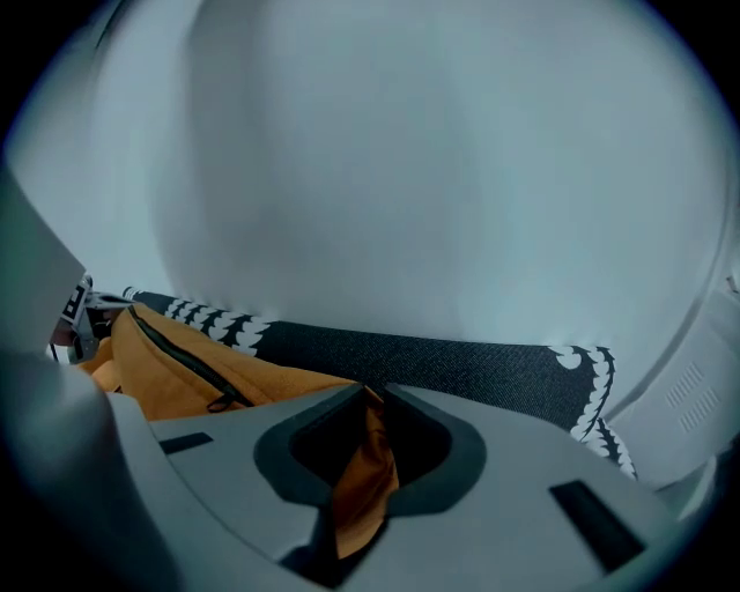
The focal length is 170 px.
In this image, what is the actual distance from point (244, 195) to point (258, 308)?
14.0 centimetres

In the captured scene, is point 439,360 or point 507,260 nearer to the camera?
point 507,260

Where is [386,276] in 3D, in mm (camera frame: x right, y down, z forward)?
(11, -18, 159)

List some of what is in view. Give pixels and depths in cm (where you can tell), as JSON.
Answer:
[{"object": "orange cushion", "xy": [364, 463]}, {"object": "backrest", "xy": [463, 365], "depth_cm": 15.6}]

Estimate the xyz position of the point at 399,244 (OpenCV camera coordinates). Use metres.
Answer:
(0.021, -0.044, 0.143)

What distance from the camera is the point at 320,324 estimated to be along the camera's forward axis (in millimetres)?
199

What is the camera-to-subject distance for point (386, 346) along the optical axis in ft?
0.572

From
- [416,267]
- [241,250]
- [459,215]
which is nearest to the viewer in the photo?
[459,215]

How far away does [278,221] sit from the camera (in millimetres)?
152

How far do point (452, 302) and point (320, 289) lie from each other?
133 millimetres

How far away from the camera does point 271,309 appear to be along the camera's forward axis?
0.676 feet

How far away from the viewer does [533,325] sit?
0.488 ft

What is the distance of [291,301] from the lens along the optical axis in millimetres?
194

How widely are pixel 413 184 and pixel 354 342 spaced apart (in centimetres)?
15.5

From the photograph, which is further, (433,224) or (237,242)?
(237,242)

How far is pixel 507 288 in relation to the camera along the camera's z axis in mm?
138

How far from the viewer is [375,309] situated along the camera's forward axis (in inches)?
6.96

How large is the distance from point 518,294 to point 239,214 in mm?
299
